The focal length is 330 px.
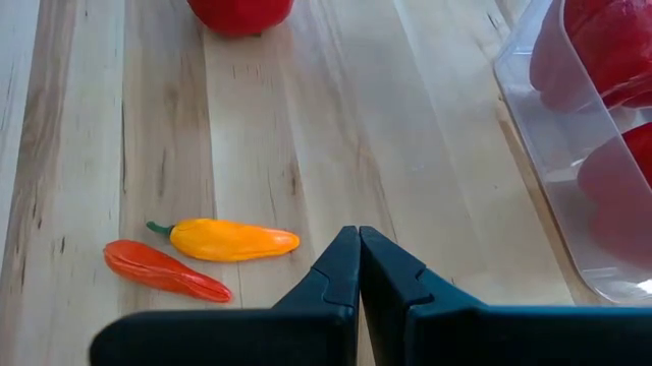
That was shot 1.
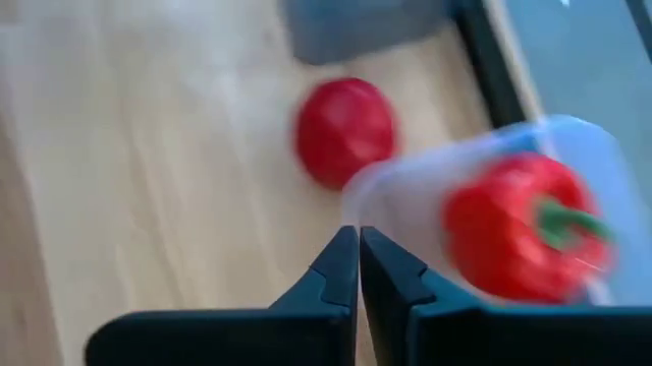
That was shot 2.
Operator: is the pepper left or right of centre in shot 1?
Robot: left
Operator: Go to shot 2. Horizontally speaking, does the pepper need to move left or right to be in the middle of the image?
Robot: left
